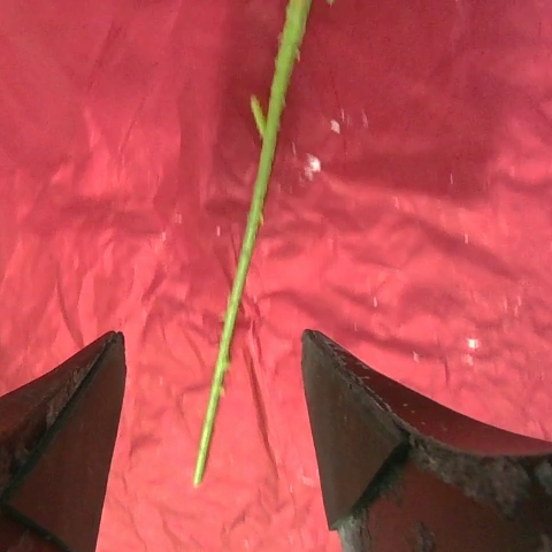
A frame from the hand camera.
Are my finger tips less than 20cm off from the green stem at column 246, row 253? Yes
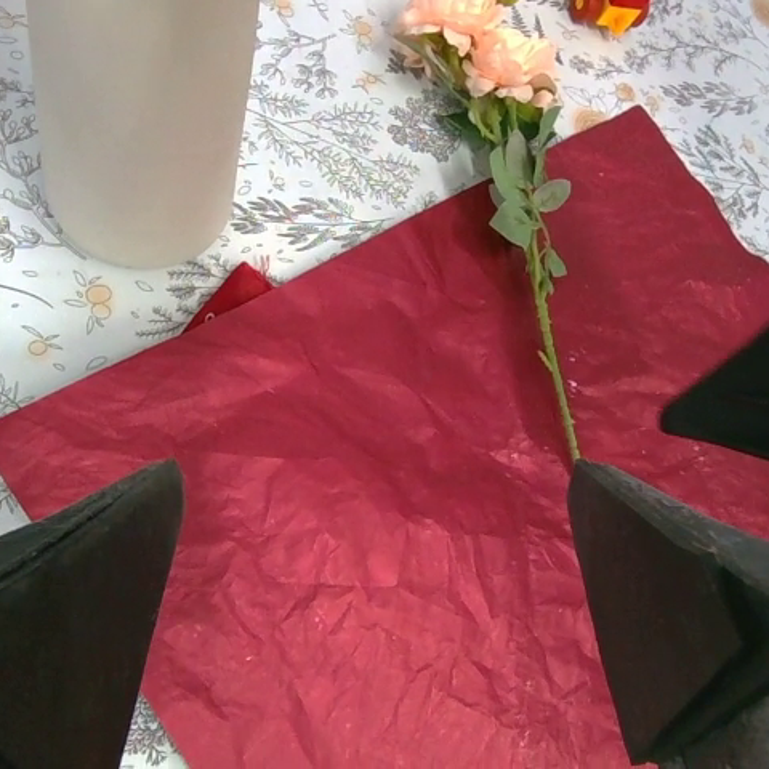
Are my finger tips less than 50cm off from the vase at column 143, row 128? Yes
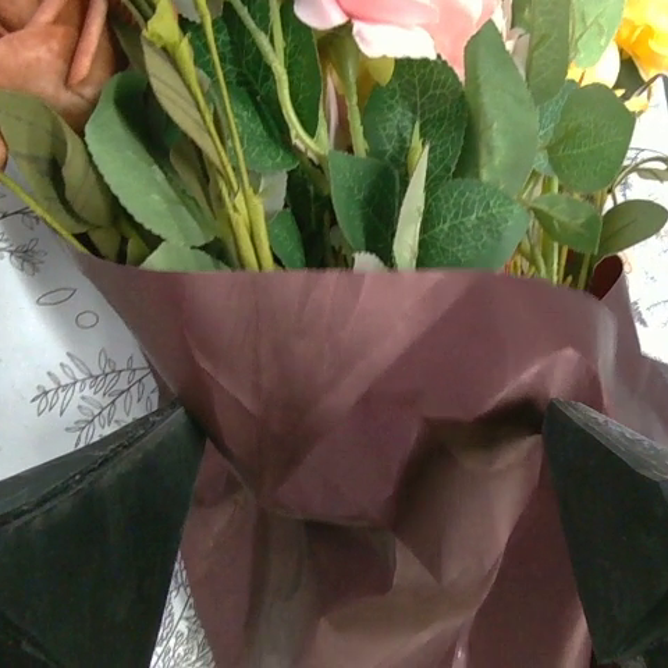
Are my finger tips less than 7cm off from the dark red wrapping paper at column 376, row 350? Yes
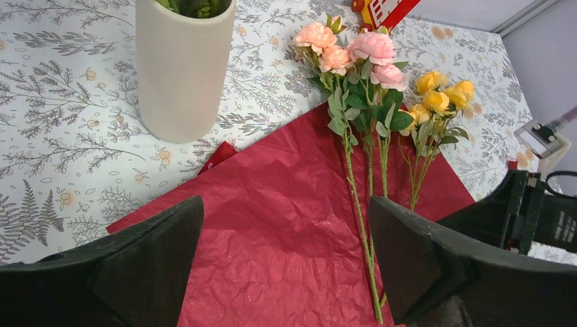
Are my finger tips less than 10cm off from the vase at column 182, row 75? No
